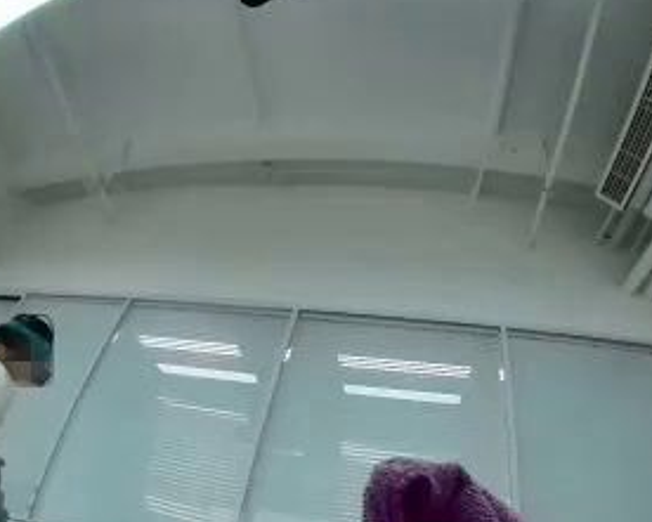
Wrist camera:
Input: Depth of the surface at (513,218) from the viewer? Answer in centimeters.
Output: 216.9cm.
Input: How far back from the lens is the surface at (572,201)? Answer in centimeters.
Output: 223.0cm.
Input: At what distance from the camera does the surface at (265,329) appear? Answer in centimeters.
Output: 178.5cm.
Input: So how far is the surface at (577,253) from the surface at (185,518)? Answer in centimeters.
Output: 251.2cm.
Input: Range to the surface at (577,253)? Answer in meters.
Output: 1.902m.
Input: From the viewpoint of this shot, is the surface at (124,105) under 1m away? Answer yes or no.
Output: No.
